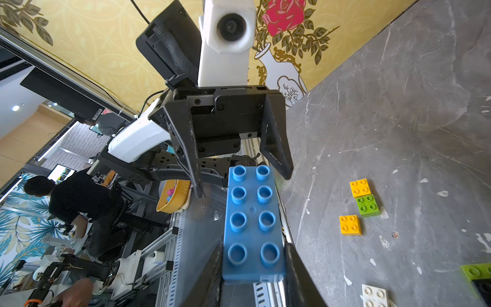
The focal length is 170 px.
Question: Once the picture is rotated 180 degrees, which would have the smaller top-origin y pixel value, the white brick at pixel x=375, y=295 or the yellow brick at pixel x=360, y=187?
Answer: the white brick

Question: If this photo were converted to a disparity image with closer points shown lighter, which would be darker, the white brick at pixel x=375, y=295 or the blue brick at pixel x=252, y=217?
Answer: the white brick

Question: If a tape measure were stretched from the blue brick at pixel x=252, y=217 to the yellow brick at pixel x=360, y=187, which way would it unroll in the image, right or left?
Answer: right

Question: As a shutter curtain closes across the frame starting from the left, which is hidden last, the blue brick at pixel x=252, y=217 or the white brick at pixel x=375, y=295?
Answer: the white brick

Question: If a depth image from this camera shows near things brighter, would the white brick at pixel x=375, y=295 appear brighter than the blue brick at pixel x=252, y=217?
Answer: no

